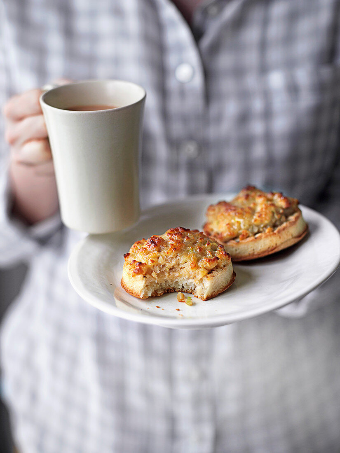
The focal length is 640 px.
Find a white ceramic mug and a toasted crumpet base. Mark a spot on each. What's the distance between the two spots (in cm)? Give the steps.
White ceramic mug: pixel (95, 152), depth: about 49.5 cm
Toasted crumpet base: pixel (199, 291), depth: about 49.0 cm
Offset in the image plane: about 13.4 cm
Depth offset = 49.5 - 49.0 = 0.5 cm
Straight-line distance = sqrt(offset in the image plane^2 + depth offset^2) = sqrt(13.4^2 + 0.5^2) = 13.4 cm
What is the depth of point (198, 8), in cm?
73.4
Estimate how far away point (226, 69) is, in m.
0.743
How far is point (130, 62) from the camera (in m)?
0.737
